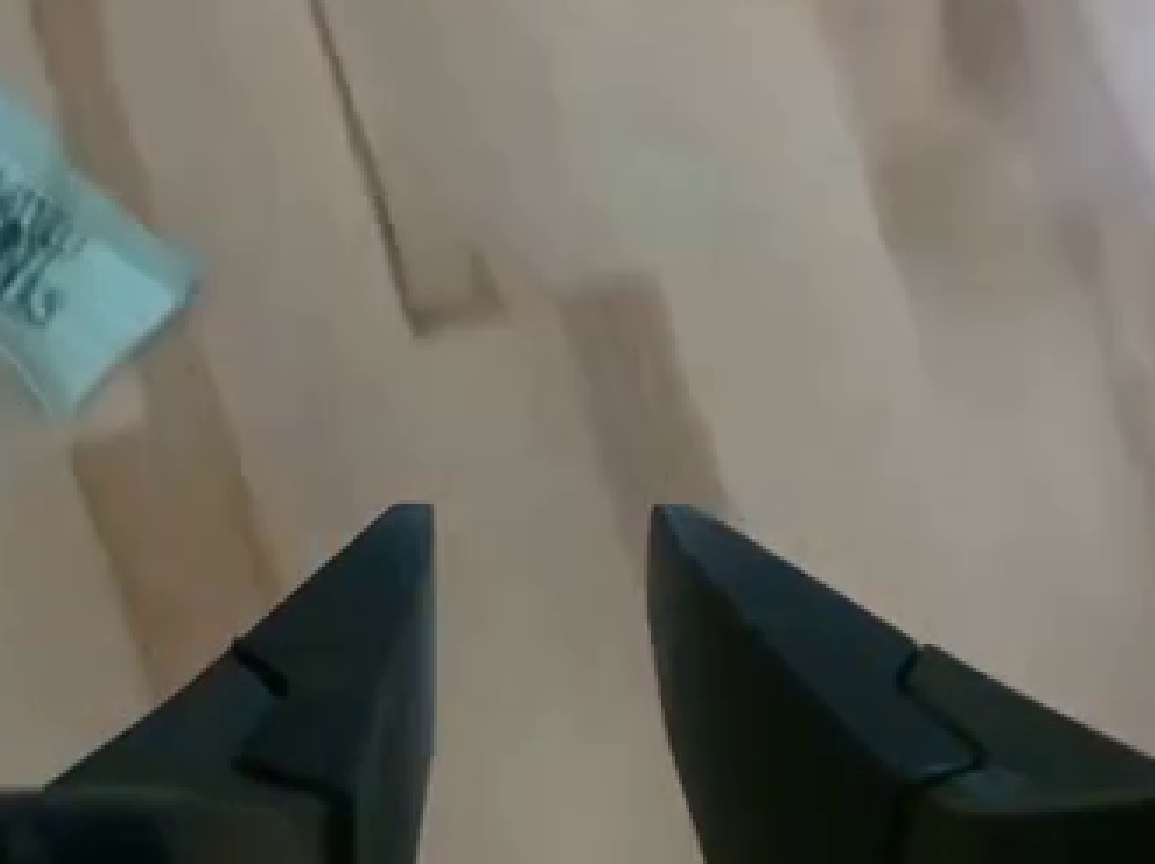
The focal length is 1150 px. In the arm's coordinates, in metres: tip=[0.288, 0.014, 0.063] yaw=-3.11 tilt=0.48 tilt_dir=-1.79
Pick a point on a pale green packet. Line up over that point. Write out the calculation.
Pale green packet: pixel (12, 250)
Where the gripper would land: (463, 535)
Gap right in the image: about -0.070 m
Gap up in the image: about 0.043 m
Image right, in the arm's axes = (cos(yaw), sin(yaw)) = (cos(-3.11), sin(-3.11)) = (-1.000, -0.032)
Image up, in the arm's axes = (-sin(yaw), cos(yaw)) = (0.032, -1.000)
Move = gap right * image right + gap up * image up = -0.070 * (-1.000, -0.032) + 0.043 * (0.032, -1.000) = (0.071, -0.041) m
Target = tip + move = (0.288, 0.014) + (0.071, -0.041) = (0.359, -0.027) m
Distance to move = sqrt(0.071^2 + (-0.041)^2) = 0.082 m
Lined up to begin with (within 0.02 m)? 0.082 >= 0.02, so no
